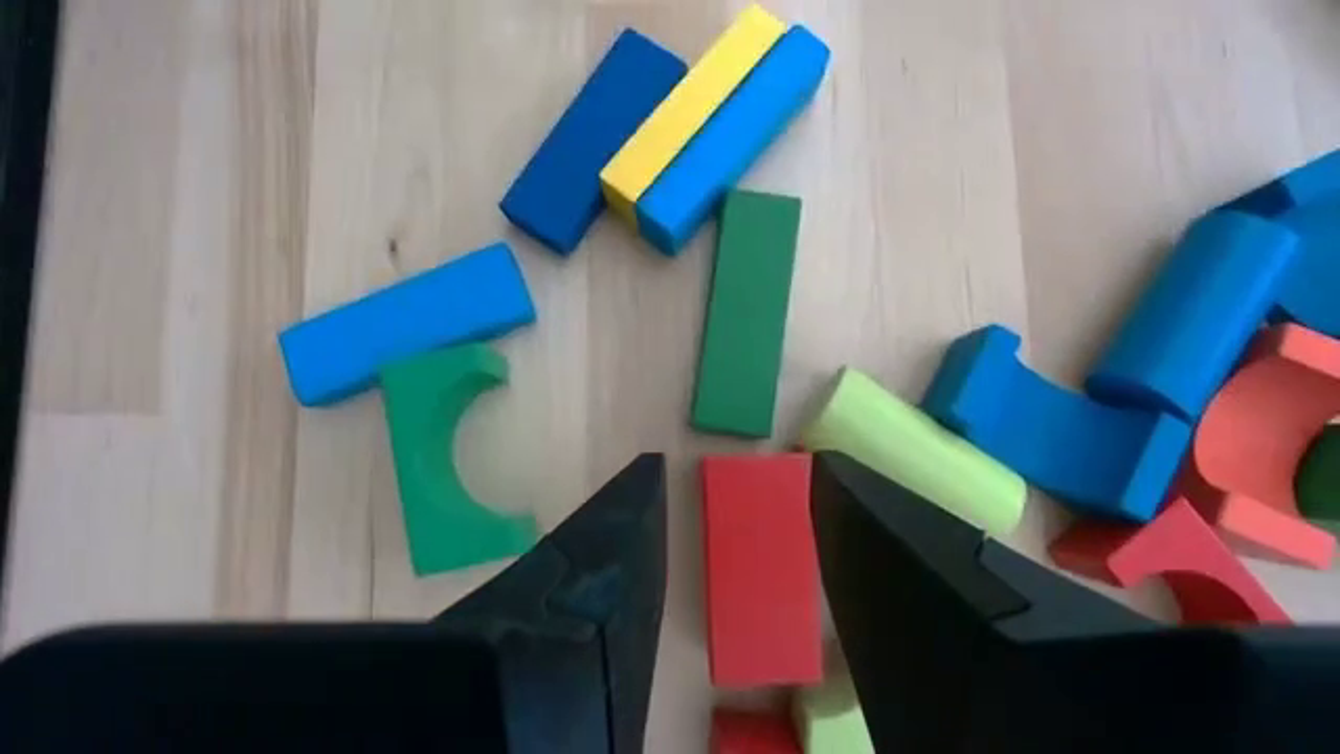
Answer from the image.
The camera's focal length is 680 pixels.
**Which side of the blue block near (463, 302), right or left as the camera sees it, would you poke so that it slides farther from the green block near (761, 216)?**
right

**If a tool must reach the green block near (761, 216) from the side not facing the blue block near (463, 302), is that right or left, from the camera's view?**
right

